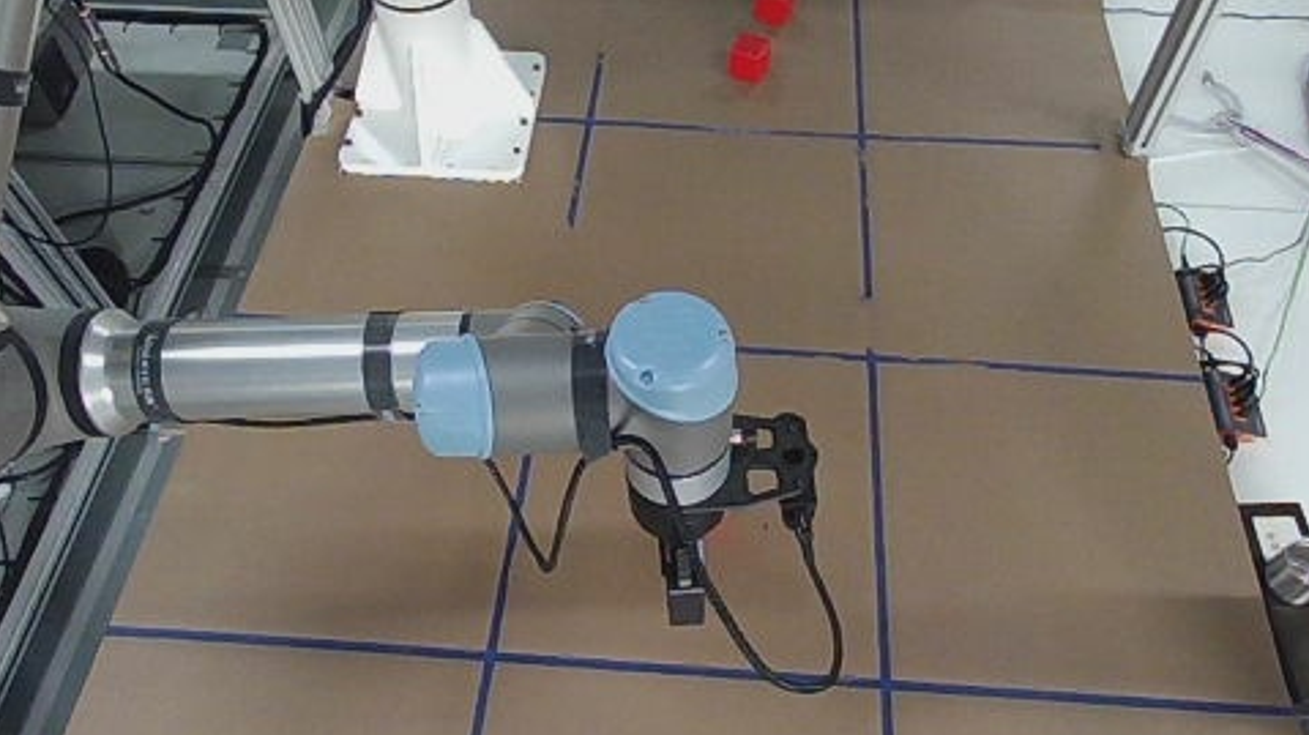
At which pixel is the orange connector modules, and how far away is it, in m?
(1231, 386), 1.292 m
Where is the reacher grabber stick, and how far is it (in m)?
(1236, 118), 1.648 m
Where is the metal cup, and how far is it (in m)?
(1296, 575), 1.085 m
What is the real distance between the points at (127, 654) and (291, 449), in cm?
26.7
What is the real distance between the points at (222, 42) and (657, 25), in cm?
172.7
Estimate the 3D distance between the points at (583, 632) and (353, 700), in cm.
23.4
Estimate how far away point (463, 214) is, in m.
1.375
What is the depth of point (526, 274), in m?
1.314
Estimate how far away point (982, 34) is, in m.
1.615
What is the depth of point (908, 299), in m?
1.298
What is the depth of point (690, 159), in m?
1.442
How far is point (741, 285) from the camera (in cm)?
130.5
